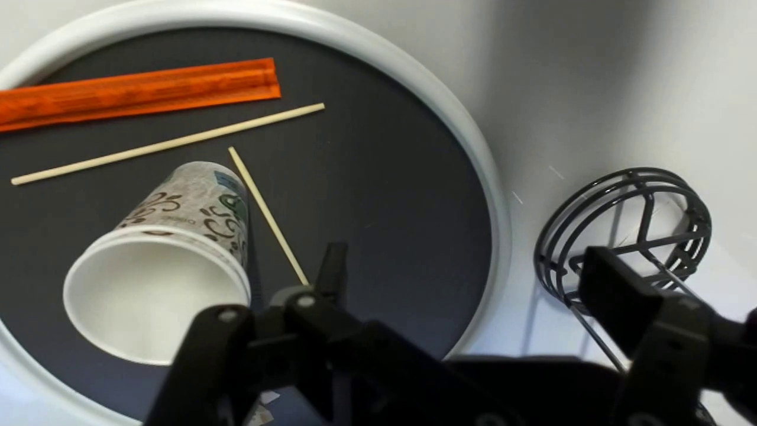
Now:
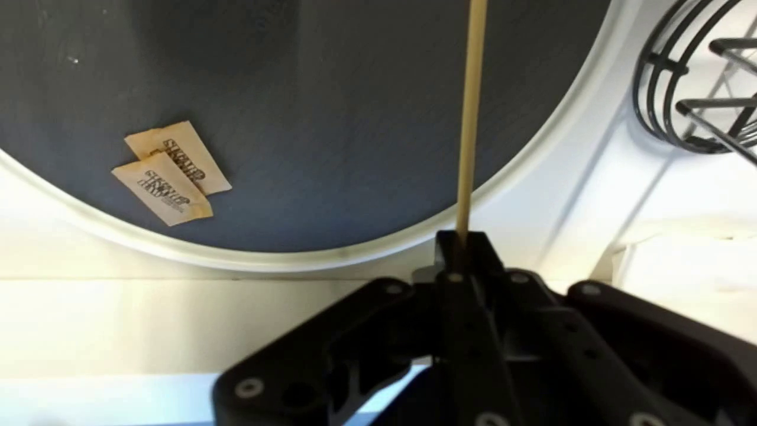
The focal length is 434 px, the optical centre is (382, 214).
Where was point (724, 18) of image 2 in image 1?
[580, 233]
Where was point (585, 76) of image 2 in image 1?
[489, 284]
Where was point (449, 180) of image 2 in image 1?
hidden
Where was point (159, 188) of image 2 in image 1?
hidden
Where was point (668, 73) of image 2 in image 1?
[553, 271]
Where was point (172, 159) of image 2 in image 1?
hidden
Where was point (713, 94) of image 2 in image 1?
hidden
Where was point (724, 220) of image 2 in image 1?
hidden
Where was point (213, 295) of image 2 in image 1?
out of view
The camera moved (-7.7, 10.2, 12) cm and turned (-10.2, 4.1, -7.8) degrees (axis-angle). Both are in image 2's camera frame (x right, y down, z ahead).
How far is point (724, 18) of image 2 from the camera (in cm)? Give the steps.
Match in image 1: (580, 233)
Lens distortion: small
Without the rotation = (580, 233) rotated by (10.2, -4.1, 7.8) degrees = (545, 180)
Disparity in x = 545 - 724 = -179 px
Pixels from centre = 545 - 382 = 163 px
Depth = (focal length * move right - pixels from centre * move ahead) / disparity = (434 * (-7.7) - 163 * 12) / (-179) = (-3341.8 - 1956) / (-179) = -5297.8 / (-179) = 29.6 cm
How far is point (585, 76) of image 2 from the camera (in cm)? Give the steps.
Match in image 1: (489, 284)
Lens distortion: small
Without the rotation = (489, 284) rotated by (10.2, -4.1, 7.8) degrees = (450, 217)
Disparity in y = 217 - 76 = 141 px
Pixels from centre = 217 - 214 = 3 px
Depth = (focal length * move down - pixels from centre * move ahead) / disparity = (434 * 10.2 - 3 * 12) / 141 = (4426.8 - 36) / 141 = 4390.8 / 141 = 31.1 cm
